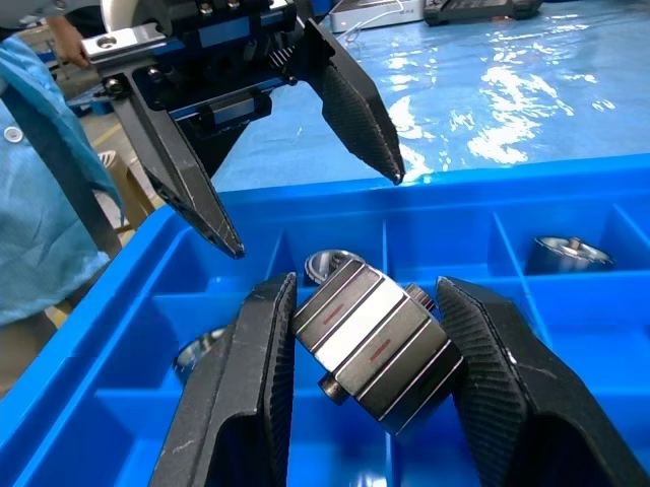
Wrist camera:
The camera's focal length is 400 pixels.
Suppose a toss meant for the light blue coat at column 51, row 256 hit the shiny ribbed metal roller at column 387, row 354 instead. Did it go wide to the right or left of the target, as seen by the camera?
a. right b. left
a
A speaker who always confuses left and right asks for 'the right one' of the light blue coat at column 51, row 256 and the shiny ribbed metal roller at column 387, row 354 in this picture. Which do they actually want, the shiny ribbed metal roller at column 387, row 354 or the light blue coat at column 51, row 256?
a. the light blue coat b. the shiny ribbed metal roller
a
If the only one of the light blue coat at column 51, row 256 and the shiny ribbed metal roller at column 387, row 354 left unmoved is the one nearest the lens, is the light blue coat at column 51, row 256 left unmoved?
a. yes b. no
b
